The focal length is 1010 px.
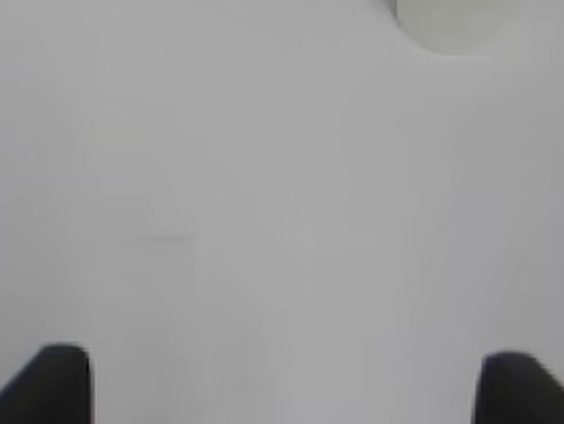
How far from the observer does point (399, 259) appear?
41.1 centimetres

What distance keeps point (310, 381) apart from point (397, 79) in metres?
0.16

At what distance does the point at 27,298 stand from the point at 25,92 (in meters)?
0.10

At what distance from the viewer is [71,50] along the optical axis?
0.46 metres

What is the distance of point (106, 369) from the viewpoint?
0.37 meters

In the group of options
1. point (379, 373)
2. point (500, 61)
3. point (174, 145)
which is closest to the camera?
point (379, 373)

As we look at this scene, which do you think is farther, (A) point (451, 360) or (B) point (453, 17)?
(B) point (453, 17)

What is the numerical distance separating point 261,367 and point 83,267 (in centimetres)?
7.9

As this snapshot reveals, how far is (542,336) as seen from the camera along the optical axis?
39.7 centimetres

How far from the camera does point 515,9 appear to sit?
1.533 feet

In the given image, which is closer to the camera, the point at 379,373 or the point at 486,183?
the point at 379,373

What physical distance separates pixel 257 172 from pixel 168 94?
58mm

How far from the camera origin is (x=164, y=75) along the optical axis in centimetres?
45.7

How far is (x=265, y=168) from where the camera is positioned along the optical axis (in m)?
0.43

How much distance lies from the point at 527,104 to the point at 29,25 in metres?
0.23

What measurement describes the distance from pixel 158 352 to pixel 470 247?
0.13 meters

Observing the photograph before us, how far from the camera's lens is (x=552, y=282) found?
1.351 ft

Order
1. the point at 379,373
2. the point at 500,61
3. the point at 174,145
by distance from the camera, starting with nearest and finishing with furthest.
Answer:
1. the point at 379,373
2. the point at 174,145
3. the point at 500,61

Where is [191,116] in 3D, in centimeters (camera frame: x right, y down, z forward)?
(-4.0, -4.2, 44.4)

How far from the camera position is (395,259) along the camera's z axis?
411 millimetres

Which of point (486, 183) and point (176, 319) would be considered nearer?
point (176, 319)

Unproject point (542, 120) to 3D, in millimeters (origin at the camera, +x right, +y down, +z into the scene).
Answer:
(118, -41, 461)

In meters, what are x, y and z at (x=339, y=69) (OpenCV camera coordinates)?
(0.027, -0.067, 0.470)
